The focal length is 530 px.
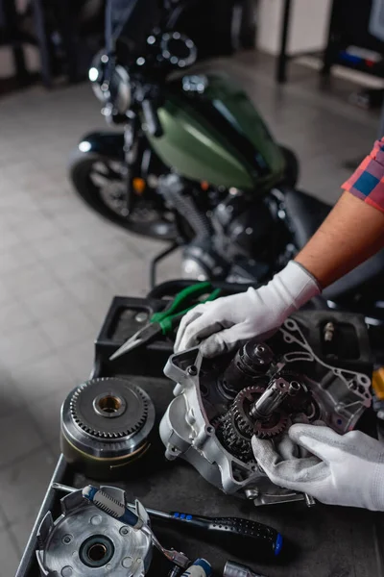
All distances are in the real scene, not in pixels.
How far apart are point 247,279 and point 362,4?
120 inches

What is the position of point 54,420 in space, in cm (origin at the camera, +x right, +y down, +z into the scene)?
(-41, 40, 159)

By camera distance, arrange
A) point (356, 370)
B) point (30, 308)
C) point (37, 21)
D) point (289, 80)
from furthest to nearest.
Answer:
point (289, 80) → point (37, 21) → point (30, 308) → point (356, 370)

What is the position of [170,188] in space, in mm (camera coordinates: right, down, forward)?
(-75, -347, 1833)

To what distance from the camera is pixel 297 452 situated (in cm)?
69

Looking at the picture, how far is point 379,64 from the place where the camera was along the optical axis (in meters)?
3.61

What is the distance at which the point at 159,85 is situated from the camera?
5.69 feet

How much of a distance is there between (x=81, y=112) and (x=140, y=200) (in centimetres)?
170

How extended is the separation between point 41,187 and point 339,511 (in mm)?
2412

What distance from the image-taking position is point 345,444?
26.2 inches

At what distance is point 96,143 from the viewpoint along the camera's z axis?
6.77 ft

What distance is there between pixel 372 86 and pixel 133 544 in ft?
13.7

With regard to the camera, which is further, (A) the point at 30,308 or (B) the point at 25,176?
(B) the point at 25,176

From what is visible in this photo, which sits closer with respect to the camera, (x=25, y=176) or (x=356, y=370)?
(x=356, y=370)

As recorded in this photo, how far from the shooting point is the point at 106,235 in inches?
95.7

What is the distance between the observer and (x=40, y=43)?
362cm

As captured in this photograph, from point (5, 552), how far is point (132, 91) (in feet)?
4.55

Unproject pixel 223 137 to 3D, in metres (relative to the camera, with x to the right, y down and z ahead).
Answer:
(0.10, -0.47, 1.64)

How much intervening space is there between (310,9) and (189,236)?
3122 mm

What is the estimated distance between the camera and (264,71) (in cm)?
430

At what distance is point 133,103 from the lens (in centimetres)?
178

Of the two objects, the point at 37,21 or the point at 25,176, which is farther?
the point at 37,21

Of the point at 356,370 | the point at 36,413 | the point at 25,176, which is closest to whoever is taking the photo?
the point at 356,370
